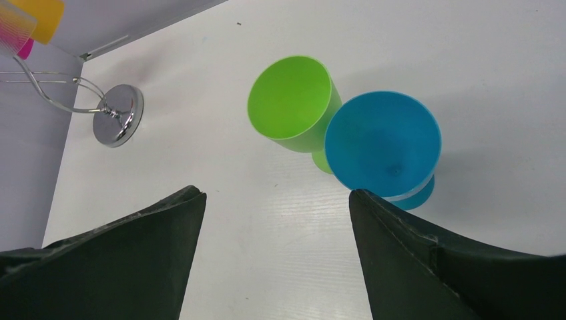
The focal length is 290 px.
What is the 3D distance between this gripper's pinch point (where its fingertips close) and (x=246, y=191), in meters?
0.30

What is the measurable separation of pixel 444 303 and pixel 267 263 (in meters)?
0.36

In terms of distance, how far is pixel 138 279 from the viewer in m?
0.08

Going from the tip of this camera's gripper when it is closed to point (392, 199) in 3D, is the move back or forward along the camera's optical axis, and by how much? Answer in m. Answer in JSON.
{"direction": "forward", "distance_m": 0.058}

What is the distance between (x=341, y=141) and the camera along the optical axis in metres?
0.25

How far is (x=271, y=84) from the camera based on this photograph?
283 mm

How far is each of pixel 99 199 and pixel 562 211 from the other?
0.74 m

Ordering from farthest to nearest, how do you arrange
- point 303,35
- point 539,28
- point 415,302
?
point 303,35 → point 539,28 → point 415,302

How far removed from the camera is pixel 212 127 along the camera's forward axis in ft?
1.69

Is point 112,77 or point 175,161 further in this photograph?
point 112,77

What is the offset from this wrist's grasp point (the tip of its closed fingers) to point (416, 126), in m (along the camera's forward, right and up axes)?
(0.086, 0.114, 0.045)

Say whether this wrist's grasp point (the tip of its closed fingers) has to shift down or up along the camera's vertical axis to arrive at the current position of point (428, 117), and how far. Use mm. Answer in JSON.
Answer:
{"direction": "up", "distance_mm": 48}

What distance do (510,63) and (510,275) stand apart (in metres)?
0.39

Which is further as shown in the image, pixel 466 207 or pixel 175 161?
pixel 175 161

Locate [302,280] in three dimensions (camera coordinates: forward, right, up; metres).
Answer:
(0.376, 0.028, -0.160)

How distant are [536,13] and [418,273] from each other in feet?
1.36

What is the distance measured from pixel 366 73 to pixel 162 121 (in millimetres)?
402

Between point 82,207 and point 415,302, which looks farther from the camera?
point 82,207

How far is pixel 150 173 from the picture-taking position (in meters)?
0.56

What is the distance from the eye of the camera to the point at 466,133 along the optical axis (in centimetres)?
33.3

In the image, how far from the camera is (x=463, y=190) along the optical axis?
32.0cm

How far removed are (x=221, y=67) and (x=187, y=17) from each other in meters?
0.21

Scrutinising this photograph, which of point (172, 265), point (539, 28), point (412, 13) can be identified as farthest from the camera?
point (412, 13)

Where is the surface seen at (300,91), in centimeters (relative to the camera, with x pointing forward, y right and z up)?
(29.7, 2.1, 7.0)

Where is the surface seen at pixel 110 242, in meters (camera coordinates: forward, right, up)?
(0.075, -0.044, -0.022)

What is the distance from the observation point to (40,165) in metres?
0.73

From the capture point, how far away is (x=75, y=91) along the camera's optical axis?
2.643 feet
